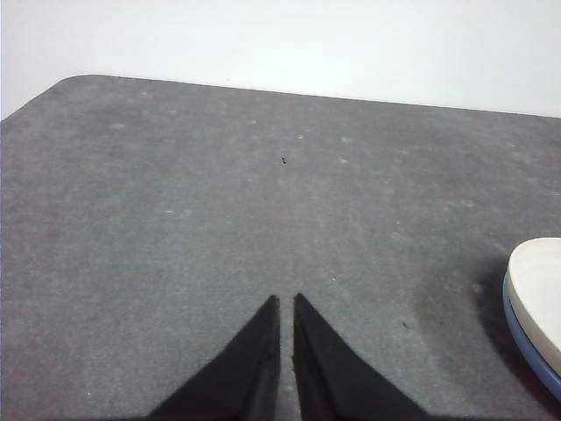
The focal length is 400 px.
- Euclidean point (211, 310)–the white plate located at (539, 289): 25.2cm
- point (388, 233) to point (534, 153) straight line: 37.2cm
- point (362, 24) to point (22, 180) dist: 55.3cm
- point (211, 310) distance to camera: 27.9cm
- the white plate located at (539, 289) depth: 31.2cm
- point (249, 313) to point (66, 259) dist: 15.0cm
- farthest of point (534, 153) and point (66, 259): point (534, 153)
